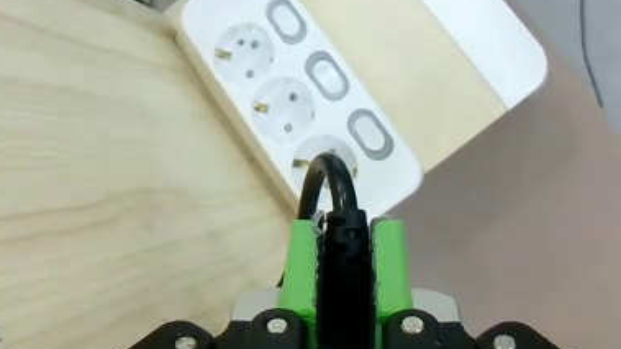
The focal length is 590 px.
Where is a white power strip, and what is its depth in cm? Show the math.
Pixel: (281, 72)
Edge pixels: (252, 130), (343, 61)
Apparent size = √((343 − 252)² + (130 − 61)²) = 114 px
Actual size ≈ 6.8 cm
Depth = focal length × actual size / apparent size = 590 × 6.8 / 114 = 35.2 cm
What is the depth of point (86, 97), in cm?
23.3
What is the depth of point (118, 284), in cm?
16.8
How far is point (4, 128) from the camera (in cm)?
16.7
